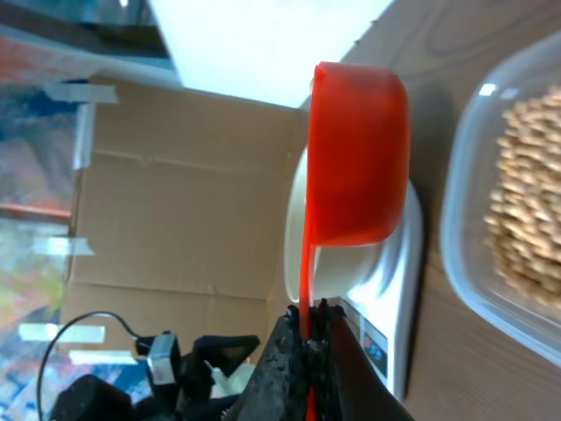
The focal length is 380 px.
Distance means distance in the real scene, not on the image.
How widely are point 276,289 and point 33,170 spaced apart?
77.7 cm

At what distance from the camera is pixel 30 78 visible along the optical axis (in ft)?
3.649

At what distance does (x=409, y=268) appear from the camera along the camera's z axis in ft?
1.105

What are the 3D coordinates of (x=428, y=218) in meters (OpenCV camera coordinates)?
(0.138, 0.007, 0.345)

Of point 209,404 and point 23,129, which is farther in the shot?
point 23,129

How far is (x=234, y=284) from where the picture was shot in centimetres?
118.5

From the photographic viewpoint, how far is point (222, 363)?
1.684 ft

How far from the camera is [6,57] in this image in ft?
3.631

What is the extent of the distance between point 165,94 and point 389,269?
987 millimetres

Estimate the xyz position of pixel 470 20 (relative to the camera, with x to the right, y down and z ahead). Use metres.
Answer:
(0.165, -0.165, 0.318)

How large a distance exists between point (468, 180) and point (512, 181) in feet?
0.066

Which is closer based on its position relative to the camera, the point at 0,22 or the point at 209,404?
the point at 209,404

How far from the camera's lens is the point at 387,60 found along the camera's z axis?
0.495m

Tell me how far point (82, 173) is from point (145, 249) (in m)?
0.283

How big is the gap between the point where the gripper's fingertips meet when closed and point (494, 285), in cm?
11.5

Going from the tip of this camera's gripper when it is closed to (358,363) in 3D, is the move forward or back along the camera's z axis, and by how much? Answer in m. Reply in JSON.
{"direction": "back", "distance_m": 0.028}

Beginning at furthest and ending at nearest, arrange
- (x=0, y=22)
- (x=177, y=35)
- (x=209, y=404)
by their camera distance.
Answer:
1. (x=0, y=22)
2. (x=177, y=35)
3. (x=209, y=404)

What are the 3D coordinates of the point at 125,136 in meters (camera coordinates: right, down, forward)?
(-0.450, -0.217, 1.127)

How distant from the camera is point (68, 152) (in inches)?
44.03

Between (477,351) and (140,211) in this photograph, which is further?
(140,211)

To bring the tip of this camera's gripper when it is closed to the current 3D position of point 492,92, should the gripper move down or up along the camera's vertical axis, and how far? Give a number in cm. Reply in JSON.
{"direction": "up", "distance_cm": 9.0}

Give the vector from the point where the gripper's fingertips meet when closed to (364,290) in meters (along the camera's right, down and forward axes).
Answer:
(0.079, 0.046, 0.282)

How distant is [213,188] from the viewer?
3.788 ft

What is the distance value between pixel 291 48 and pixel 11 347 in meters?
1.143

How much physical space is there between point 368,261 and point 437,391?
0.388 feet

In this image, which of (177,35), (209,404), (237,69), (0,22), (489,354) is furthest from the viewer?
(0,22)

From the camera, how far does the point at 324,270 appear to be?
328 mm
